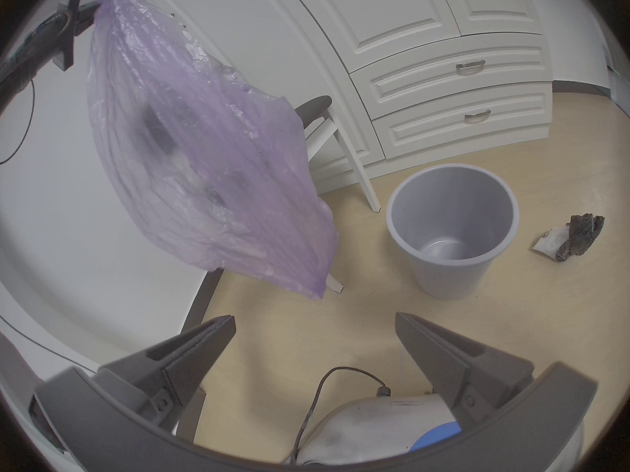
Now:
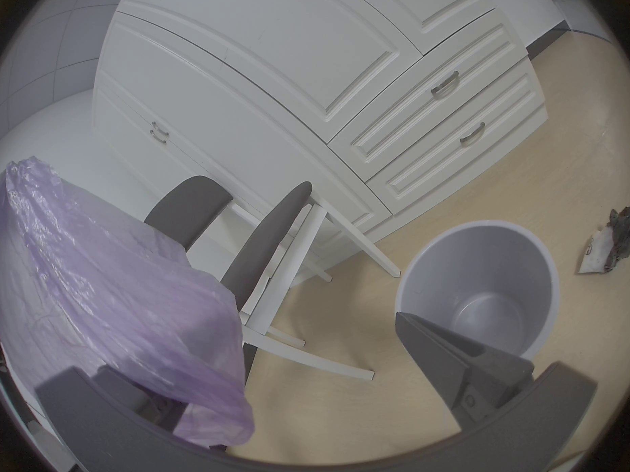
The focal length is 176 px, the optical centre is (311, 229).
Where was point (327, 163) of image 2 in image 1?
[342, 91]
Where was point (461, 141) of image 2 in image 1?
[465, 116]
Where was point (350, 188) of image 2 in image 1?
[356, 121]
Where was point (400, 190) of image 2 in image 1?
[400, 138]
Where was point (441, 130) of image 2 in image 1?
[452, 100]
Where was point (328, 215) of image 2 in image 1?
[337, 132]
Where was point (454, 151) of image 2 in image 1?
[457, 122]
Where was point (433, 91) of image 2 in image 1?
[457, 66]
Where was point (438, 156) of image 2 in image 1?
[442, 121]
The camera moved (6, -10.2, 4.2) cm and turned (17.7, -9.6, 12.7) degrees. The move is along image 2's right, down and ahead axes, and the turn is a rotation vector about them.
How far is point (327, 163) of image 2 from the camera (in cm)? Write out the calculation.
In image 1: (342, 91)
Lens distortion: too large to triangulate
Depth ≈ 56.5 cm
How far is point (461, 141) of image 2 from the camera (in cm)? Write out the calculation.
In image 1: (465, 116)
Lens distortion: too large to triangulate
Depth ≈ 41.6 cm
